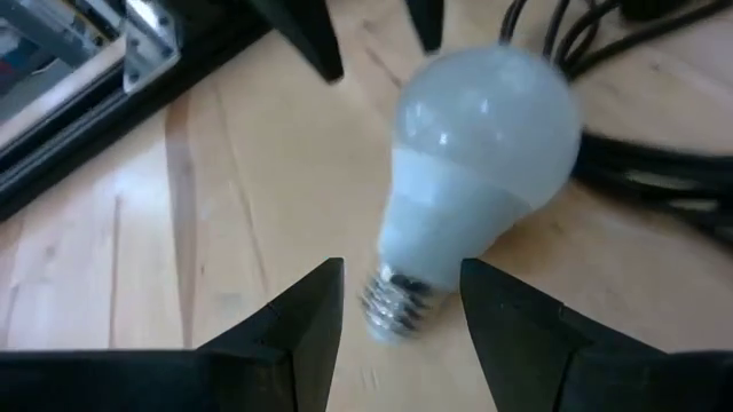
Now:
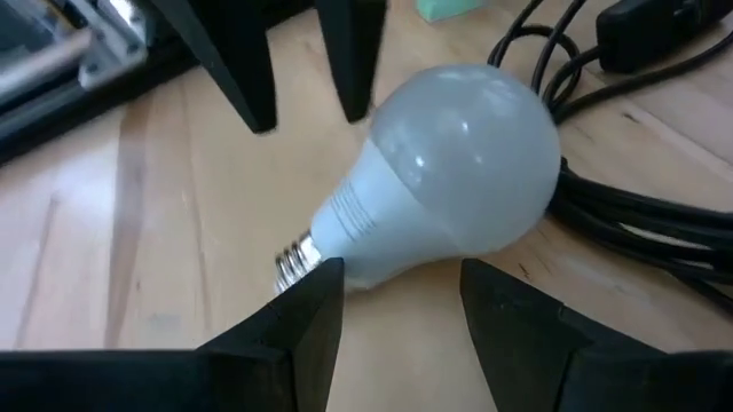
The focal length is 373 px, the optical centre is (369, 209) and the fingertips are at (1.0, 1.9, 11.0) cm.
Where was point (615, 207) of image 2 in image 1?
[631, 161]
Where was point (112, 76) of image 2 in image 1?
[151, 80]
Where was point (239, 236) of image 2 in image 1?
[287, 219]
